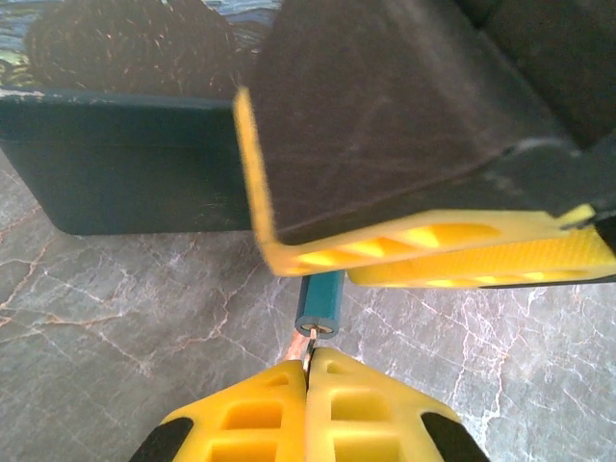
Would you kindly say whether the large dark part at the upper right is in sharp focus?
No, it's blurry
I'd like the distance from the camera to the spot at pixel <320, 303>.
Approximately 9.5 cm.
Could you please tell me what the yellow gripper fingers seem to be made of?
Plastic, by the look of it
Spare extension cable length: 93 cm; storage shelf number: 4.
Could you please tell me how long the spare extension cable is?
93 cm
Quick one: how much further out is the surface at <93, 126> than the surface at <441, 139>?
Approximately 5.4 cm.
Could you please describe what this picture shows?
Yellow gripper fingers point at the end of a small teal object on a grey veined surface, with a dark box with a painted top behind it and a blurry black and yellow part at the upper right.
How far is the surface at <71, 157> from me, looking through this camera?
Approximately 9.7 cm.
